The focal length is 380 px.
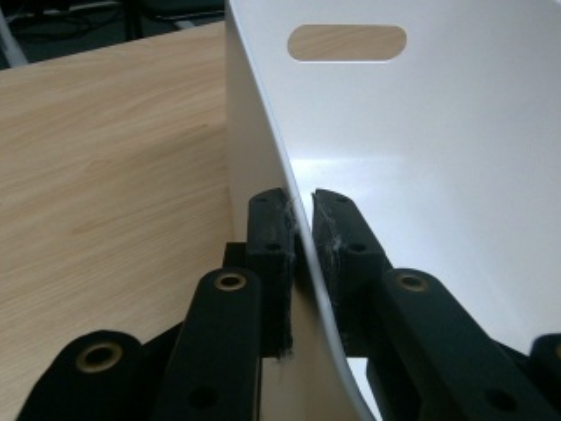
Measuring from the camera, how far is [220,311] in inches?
2.52

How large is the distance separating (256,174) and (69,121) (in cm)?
25.9

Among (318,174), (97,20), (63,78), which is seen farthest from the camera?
(97,20)

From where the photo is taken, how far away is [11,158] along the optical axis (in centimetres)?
29.5

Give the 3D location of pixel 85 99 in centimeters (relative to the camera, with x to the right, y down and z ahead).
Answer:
(-19.0, -10.8, 36.0)

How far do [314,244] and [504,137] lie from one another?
0.219m

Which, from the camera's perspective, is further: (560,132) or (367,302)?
(560,132)

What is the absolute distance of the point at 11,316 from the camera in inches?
8.27

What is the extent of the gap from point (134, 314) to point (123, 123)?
193mm

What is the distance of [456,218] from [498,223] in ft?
0.092

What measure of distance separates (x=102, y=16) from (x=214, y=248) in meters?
2.049

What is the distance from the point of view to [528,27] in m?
0.229

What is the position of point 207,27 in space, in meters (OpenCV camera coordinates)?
(-0.096, -0.240, 0.493)

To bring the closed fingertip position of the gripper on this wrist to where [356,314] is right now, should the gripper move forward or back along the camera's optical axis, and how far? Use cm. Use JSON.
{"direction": "back", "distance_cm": 3.4}

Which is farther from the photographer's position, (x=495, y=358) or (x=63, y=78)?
(x=63, y=78)

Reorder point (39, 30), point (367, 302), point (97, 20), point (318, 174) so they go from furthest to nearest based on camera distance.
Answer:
point (97, 20), point (39, 30), point (318, 174), point (367, 302)

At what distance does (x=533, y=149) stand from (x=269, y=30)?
0.584 feet

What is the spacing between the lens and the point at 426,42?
262 mm

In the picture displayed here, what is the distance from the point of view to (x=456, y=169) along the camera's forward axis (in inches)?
11.12

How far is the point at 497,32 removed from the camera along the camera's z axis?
0.243 metres

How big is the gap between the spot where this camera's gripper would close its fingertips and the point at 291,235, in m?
0.025

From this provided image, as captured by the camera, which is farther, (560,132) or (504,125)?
(504,125)

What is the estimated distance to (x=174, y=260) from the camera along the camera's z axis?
0.247 metres

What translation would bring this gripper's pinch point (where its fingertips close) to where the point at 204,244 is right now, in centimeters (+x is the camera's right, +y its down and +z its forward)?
(-5.7, 1.6, 14.4)

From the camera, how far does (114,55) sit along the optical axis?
0.422m

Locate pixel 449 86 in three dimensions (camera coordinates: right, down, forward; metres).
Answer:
(0.119, -0.087, 0.273)

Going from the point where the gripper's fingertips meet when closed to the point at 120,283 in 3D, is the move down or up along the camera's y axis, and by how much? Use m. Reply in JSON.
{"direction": "down", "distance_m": 0.038}
